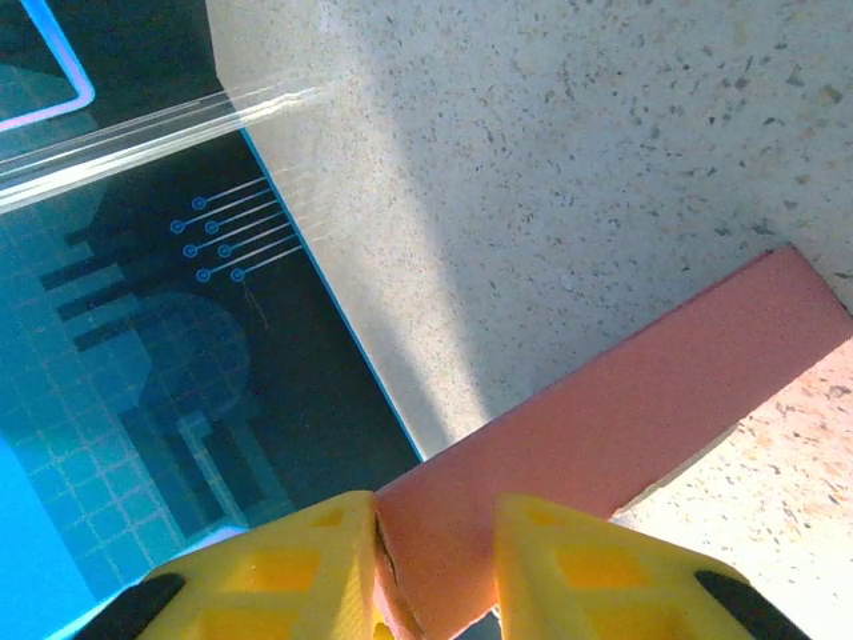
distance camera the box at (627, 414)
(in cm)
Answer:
11.3 cm
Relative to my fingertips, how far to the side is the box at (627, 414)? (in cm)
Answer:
right: 4.2 cm
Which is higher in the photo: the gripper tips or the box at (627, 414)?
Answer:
the box at (627, 414)
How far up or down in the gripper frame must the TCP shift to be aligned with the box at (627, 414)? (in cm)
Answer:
up: 0.5 cm
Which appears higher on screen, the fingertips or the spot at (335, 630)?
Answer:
the fingertips
